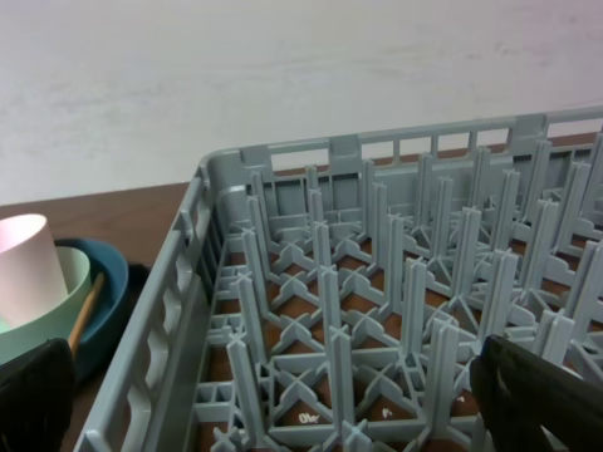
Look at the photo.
1. Find: distance between gripper tips and the cup at pixel [4, 258]. Use centimetres. No need to be exact.
30 cm
